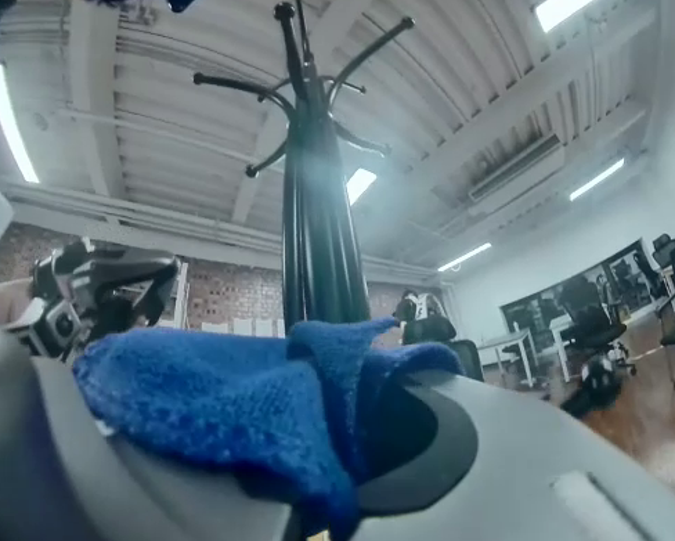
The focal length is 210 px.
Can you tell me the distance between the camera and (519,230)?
344.2cm

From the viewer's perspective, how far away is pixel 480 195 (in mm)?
2344

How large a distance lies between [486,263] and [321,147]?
5.40m

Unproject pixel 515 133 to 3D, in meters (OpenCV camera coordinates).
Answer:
(2.146, -1.631, 1.683)

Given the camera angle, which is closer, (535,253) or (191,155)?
(191,155)

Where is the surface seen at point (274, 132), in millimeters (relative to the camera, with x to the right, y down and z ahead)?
(-538, -1122, 1472)

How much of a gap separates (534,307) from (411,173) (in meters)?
4.10

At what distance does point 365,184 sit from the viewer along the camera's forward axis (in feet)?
5.48

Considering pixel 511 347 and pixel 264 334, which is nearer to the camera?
pixel 264 334

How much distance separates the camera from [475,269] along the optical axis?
14.725ft

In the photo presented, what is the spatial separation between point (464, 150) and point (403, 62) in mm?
1085

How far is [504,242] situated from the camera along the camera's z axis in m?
3.80

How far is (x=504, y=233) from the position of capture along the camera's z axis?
366.8cm

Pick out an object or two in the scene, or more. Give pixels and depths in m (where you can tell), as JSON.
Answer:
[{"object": "cloth", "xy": [227, 407]}, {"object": "pole", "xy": [316, 248], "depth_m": 0.145}]

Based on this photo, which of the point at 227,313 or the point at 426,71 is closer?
the point at 426,71

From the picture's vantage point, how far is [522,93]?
1127 millimetres

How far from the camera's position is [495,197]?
7.799ft

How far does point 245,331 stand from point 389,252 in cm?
304.6
